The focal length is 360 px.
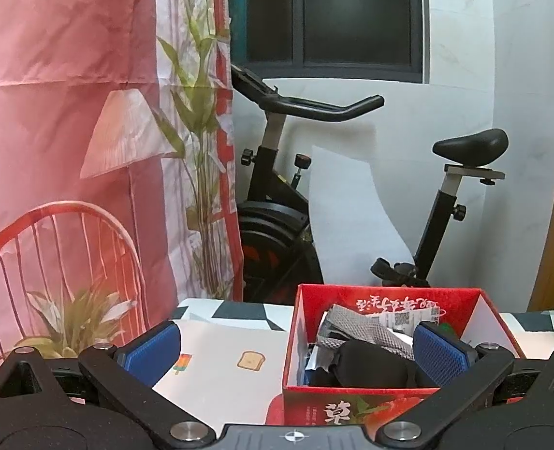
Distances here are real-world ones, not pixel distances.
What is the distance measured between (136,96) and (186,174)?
0.244 metres

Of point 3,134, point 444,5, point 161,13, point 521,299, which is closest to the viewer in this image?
point 3,134

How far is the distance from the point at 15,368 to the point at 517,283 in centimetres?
118.7

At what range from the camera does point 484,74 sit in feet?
3.670

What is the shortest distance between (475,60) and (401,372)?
120.9 centimetres

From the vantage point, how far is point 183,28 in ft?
2.143

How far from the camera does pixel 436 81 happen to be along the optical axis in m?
1.178

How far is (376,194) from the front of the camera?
1271 mm

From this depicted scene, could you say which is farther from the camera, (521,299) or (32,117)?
(521,299)

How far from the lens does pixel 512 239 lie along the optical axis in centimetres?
100.2

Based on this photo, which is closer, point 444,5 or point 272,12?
point 444,5

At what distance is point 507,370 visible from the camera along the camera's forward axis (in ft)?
0.241

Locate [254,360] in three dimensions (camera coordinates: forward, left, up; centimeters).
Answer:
(57.7, 4.0, -22.7)

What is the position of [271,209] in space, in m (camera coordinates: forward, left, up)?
(1.149, 0.016, 0.051)

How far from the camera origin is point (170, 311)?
0.710 meters

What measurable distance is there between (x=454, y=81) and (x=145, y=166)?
113.9cm

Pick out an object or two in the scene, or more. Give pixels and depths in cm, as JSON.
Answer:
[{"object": "grey woven strap", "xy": [363, 331], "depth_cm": 46.1}, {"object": "red strawberry box", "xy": [353, 399], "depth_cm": 34.4}, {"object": "exercise bike", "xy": [270, 235], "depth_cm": 117.4}]

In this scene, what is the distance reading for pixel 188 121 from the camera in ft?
2.403
